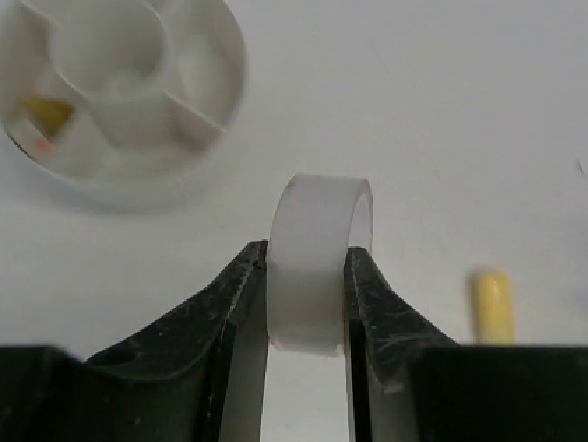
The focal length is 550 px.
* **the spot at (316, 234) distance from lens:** 14.9 centimeters
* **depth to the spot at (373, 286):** 11.2 centimeters
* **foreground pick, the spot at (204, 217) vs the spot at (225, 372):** The spot at (225, 372)
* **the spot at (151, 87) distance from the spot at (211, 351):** 24.1 centimeters
